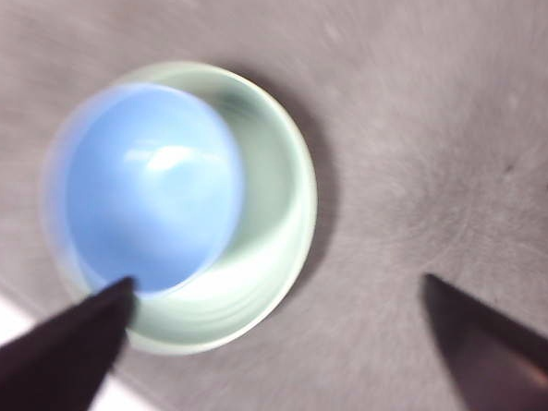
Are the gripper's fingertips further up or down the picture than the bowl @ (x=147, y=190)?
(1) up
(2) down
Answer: (2) down
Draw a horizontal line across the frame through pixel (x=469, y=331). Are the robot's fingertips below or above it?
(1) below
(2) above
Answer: (2) above
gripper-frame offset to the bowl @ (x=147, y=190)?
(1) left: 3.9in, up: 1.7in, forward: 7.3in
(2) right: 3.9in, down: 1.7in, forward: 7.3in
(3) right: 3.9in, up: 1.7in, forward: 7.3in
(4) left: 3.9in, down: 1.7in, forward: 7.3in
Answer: (4) left: 3.9in, down: 1.7in, forward: 7.3in
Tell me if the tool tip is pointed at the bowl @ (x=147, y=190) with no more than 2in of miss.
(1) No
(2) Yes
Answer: (1) No
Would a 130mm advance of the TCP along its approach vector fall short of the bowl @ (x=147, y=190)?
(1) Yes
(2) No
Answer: (1) Yes
